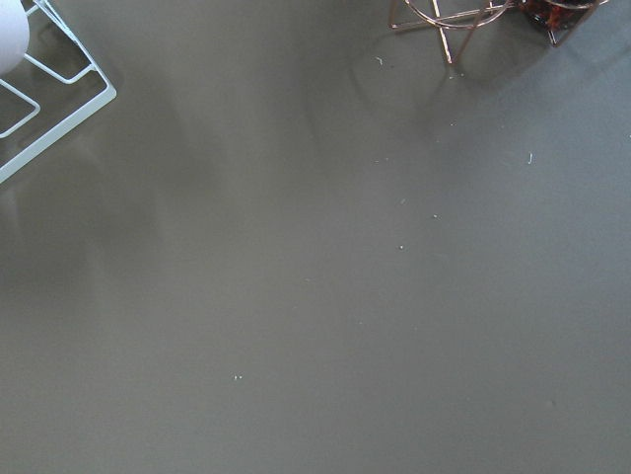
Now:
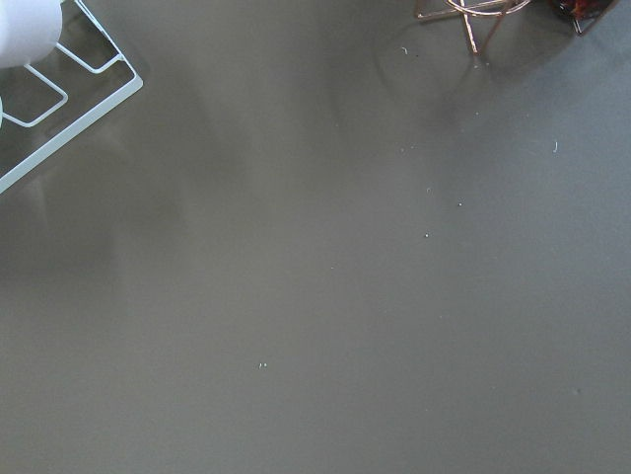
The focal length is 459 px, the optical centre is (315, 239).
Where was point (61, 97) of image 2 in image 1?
[33, 108]
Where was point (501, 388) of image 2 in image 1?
[474, 400]
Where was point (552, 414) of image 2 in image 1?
[525, 426]
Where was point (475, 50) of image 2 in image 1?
[450, 61]
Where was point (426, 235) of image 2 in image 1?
[400, 247]
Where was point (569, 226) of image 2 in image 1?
[543, 238]
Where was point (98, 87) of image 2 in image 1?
[70, 97]
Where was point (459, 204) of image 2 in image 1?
[434, 216]
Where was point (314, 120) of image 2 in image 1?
[288, 131]
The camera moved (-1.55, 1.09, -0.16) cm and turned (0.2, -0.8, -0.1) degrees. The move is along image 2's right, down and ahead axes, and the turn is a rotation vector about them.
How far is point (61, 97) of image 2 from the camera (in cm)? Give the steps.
Same point in image 1: (33, 108)
Lens distortion: small
Without the rotation = (33, 108) rotated by (-0.2, 0.8, 0.1) degrees = (42, 110)
Disparity in x = 42 - 61 = -19 px
Pixels from centre = 42 - 315 = -273 px
Depth = (focal length * move right - pixels from centre * move ahead) / disparity = (459 * (-1.55) - (-273) * (-0.16)) / (-19) = (-711.45 - 43.68) / (-19) = -755.13 / (-19) = 39.7 cm
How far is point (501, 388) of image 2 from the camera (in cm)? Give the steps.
Same point in image 1: (474, 400)
Lens distortion: small
Without the rotation = (474, 400) rotated by (-0.2, 0.8, 0.1) degrees = (481, 403)
Disparity in x = 481 - 501 = -20 px
Pixels from centre = 481 - 315 = 166 px
Depth = (focal length * move right - pixels from centre * move ahead) / disparity = (459 * (-1.55) - 166 * (-0.16)) / (-20) = (-711.45 - (-26.56)) / (-20) = -684.89 / (-20) = 34.2 cm
